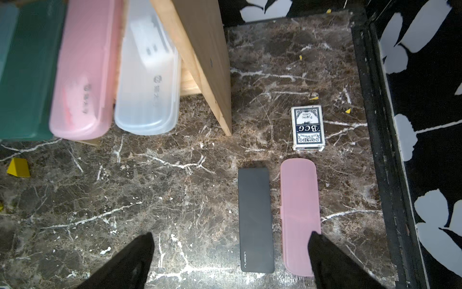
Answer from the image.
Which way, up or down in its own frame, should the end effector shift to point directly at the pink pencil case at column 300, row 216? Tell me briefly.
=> You'd move down.
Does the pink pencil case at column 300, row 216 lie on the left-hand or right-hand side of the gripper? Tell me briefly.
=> From what I can see, right.
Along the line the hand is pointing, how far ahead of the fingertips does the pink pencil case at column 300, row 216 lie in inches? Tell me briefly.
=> The pink pencil case at column 300, row 216: 7.3 inches.
